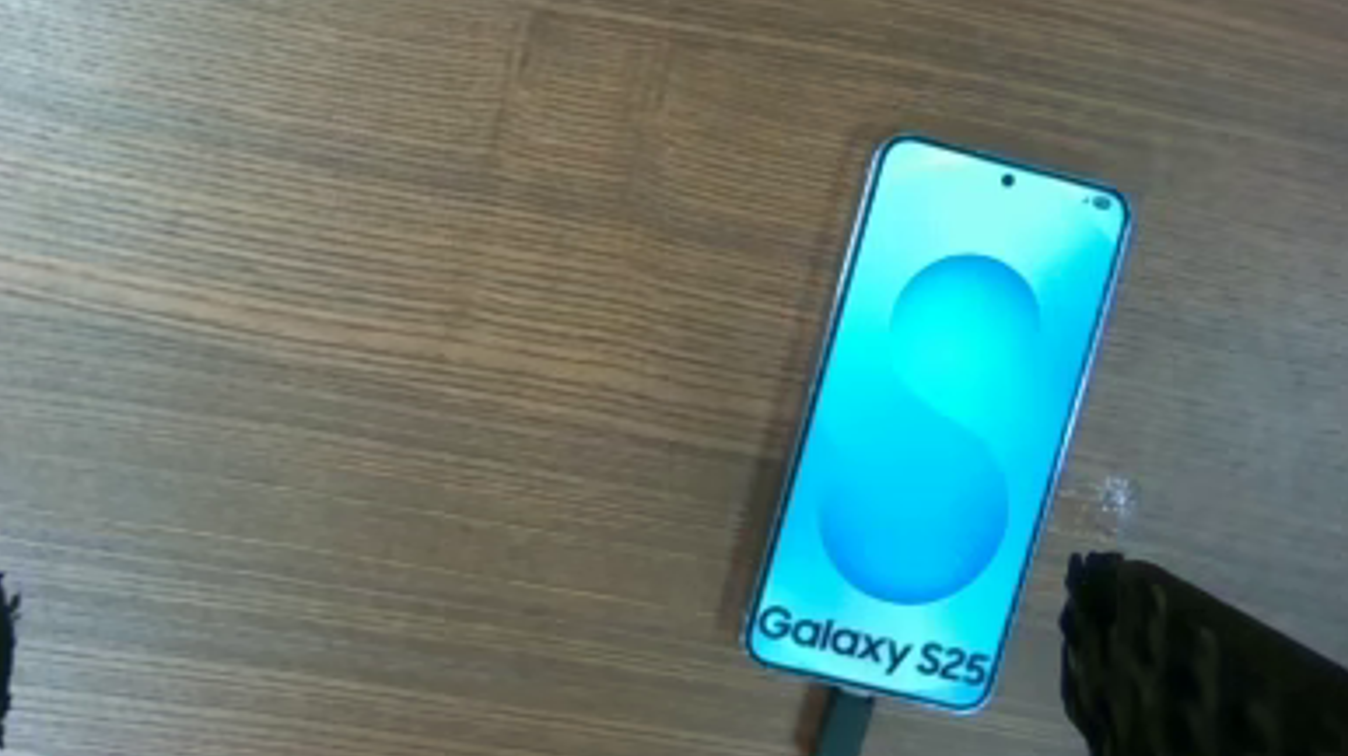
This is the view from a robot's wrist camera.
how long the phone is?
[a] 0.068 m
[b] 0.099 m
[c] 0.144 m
c
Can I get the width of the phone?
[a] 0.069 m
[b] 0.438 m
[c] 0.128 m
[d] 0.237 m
a
